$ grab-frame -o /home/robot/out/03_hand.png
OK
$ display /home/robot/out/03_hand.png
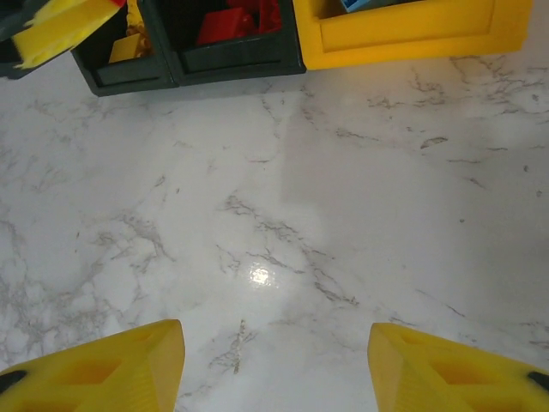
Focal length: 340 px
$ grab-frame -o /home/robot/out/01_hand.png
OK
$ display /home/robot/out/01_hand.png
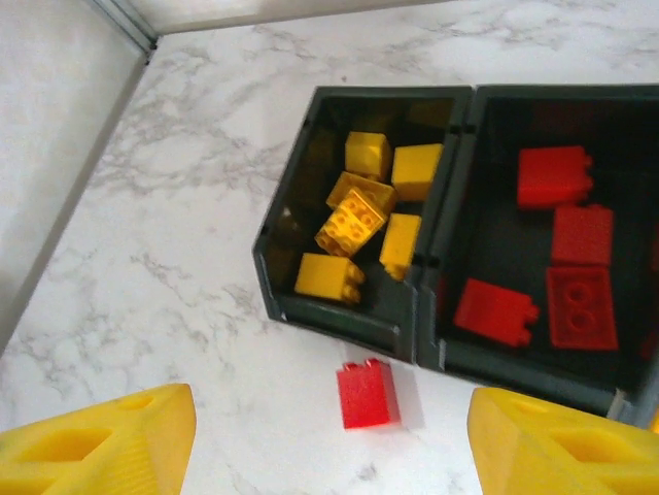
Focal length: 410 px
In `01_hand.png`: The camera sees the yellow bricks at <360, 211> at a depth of 29.9 cm.
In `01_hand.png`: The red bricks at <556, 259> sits 26.1 cm from the camera.
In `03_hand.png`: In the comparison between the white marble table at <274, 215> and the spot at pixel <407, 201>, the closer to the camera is the spot at pixel <407, 201>.
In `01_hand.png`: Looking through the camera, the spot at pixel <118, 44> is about 61.7 cm away.
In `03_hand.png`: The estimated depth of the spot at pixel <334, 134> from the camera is 23.4 cm.
